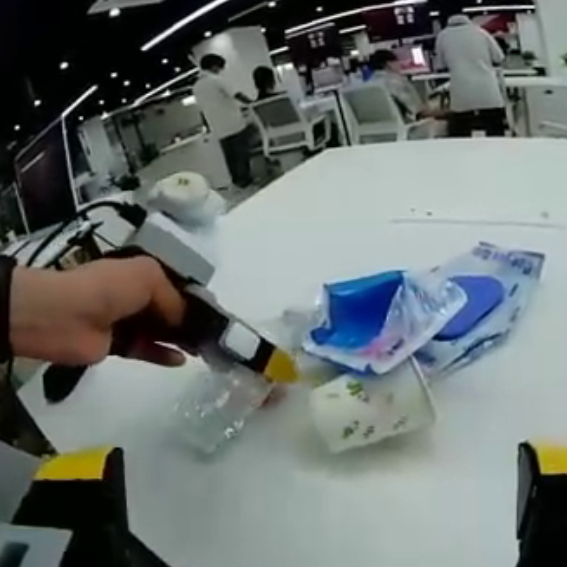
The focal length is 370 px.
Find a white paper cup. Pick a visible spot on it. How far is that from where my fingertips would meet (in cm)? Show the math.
Where the fingertips would meet: at (348, 444), depth ≈ 12.8 cm
White paper cup: at (356, 410), depth ≈ 24.0 cm
Forward = object depth - fingertip depth = 24.0 - 12.8 = 11.2 cm
Right of the fingertips ≈ 1.5 cm
Down from the fingertips ≈ 2.3 cm
Total distance = √(forward² + right² + down²) = √(11.2² + 1.5² + 2.3²) = 11.5 cm
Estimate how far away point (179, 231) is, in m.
0.25
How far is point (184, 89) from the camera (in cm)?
478.2
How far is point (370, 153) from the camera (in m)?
1.03
